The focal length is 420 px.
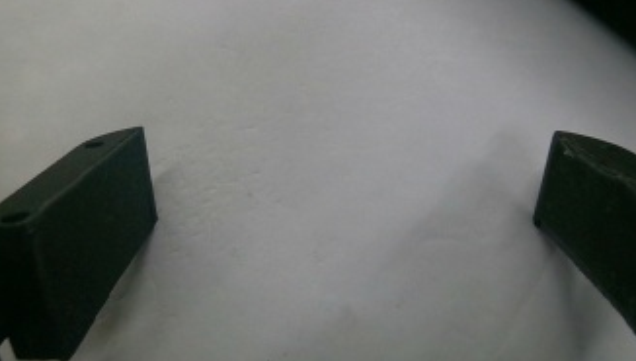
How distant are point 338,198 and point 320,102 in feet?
0.09

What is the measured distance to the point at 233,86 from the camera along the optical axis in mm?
112

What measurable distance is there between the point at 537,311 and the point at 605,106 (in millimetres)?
62

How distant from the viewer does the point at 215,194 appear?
100 mm

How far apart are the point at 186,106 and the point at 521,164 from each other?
8.7 cm

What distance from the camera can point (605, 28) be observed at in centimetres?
12.5

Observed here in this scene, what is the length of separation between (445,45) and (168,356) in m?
0.10

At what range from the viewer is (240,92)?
11.1 centimetres

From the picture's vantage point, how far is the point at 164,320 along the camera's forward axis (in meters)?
0.09

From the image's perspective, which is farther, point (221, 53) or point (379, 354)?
point (221, 53)

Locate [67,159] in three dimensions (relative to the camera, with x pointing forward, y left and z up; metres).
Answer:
(0.074, 0.044, 0.004)

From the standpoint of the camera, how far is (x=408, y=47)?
119 mm

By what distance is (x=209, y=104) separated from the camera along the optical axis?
109 mm

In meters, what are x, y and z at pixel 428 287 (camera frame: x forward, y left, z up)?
(0.094, -0.024, -0.023)

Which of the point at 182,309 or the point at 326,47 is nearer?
the point at 182,309

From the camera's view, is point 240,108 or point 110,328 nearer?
point 110,328

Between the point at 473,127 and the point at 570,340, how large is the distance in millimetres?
53

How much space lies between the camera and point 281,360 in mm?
88

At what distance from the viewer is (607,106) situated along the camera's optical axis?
0.11m

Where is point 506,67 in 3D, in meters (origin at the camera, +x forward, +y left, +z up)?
(0.118, -0.053, 0.032)
